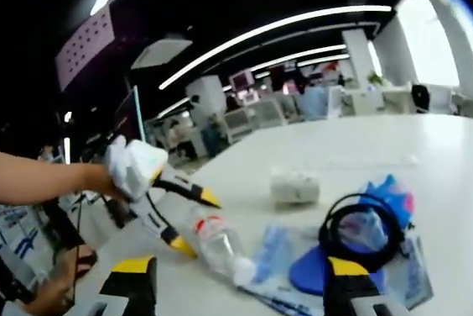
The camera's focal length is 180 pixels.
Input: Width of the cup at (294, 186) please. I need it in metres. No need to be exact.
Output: Close to 0.05 m.
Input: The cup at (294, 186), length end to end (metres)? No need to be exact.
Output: I'd say 0.08 m.
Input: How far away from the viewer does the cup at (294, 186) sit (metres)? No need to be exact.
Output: It's 0.27 m away.
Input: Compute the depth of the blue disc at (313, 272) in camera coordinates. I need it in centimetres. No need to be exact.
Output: Estimated at 17 cm.
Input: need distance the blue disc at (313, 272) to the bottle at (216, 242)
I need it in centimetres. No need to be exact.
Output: I'd say 12 cm.
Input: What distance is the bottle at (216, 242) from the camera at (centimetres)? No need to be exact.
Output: That's 21 cm.
